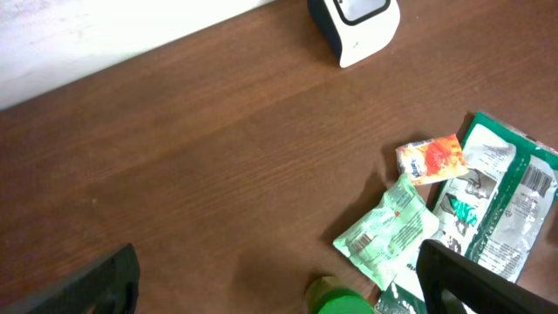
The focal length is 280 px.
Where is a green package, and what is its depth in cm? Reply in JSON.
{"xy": [378, 243], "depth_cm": 34.0}
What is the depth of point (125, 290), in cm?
8.8
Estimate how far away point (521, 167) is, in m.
0.37
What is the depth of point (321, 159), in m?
0.39
